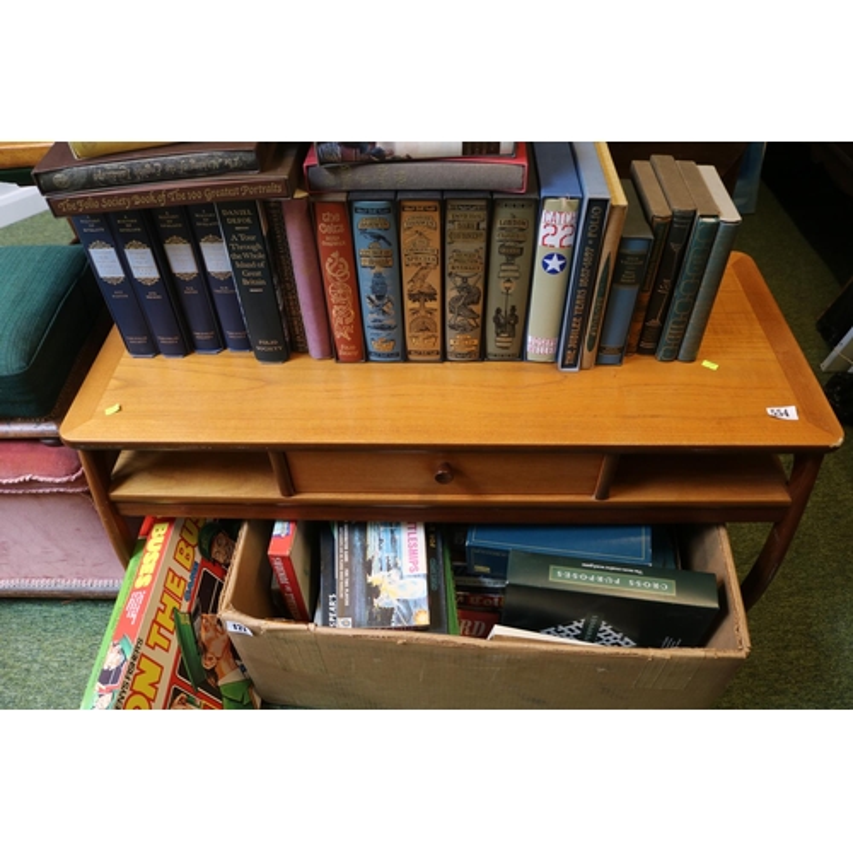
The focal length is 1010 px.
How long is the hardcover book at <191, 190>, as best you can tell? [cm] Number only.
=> 28
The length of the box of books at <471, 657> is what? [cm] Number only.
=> 67
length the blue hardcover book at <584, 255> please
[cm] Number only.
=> 27
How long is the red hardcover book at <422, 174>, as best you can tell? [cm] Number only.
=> 25
